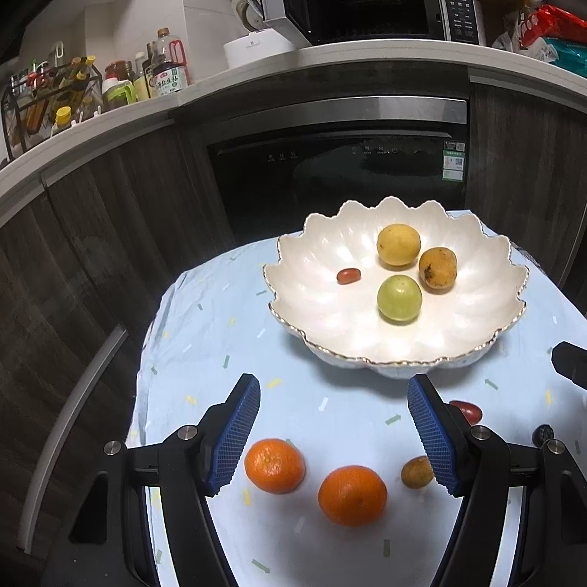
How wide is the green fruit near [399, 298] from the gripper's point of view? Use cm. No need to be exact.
Around 5 centimeters.
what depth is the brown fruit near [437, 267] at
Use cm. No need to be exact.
Around 29 centimeters.
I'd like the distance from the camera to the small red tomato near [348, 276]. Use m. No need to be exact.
Around 0.34 meters.
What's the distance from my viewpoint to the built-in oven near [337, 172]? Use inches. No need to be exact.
Around 21 inches.
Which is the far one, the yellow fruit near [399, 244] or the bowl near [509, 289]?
The yellow fruit.
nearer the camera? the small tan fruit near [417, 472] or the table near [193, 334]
The small tan fruit.
